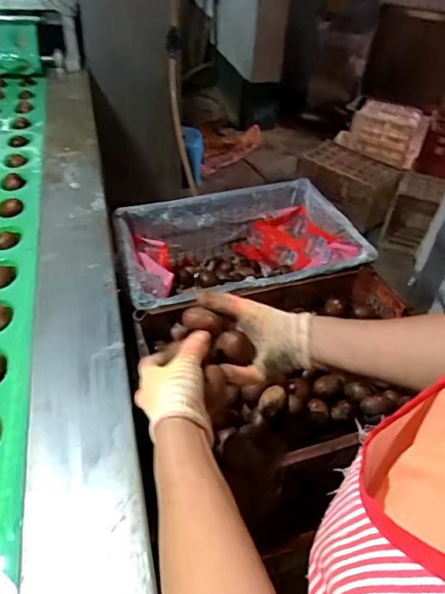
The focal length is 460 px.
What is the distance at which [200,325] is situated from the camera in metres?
0.52

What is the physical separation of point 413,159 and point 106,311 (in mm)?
2276

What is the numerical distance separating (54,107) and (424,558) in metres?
1.24

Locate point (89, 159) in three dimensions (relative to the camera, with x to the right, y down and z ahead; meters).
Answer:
(-0.286, -0.296, 0.996)

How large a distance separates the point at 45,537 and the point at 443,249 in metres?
1.44

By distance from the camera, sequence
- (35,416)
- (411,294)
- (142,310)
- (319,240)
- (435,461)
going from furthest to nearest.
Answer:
(411,294) > (319,240) > (142,310) > (35,416) > (435,461)

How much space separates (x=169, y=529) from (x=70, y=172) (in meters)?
0.79

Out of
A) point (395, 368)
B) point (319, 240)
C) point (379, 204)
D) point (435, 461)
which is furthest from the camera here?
point (379, 204)

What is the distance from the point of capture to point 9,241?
0.79 metres

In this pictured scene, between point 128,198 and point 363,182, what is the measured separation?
114.0 cm

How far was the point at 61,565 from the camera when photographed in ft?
1.37

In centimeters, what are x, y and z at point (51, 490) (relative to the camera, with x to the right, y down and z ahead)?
(-17.3, 19.6, 46.9)

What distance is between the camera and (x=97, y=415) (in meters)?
0.54

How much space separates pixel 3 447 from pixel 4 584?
14.5 cm

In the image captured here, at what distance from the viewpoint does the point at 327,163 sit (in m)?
2.26

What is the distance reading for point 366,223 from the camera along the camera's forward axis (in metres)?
2.22

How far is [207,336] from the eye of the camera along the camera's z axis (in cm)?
48.4

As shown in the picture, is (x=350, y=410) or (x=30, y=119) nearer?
(x=350, y=410)

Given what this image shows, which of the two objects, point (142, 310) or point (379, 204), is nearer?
point (142, 310)

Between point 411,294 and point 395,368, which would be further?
point 411,294

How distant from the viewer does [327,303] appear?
815 mm

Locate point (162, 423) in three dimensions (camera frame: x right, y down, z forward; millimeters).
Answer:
(-51, 107, 390)

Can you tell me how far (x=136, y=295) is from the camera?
0.75 meters
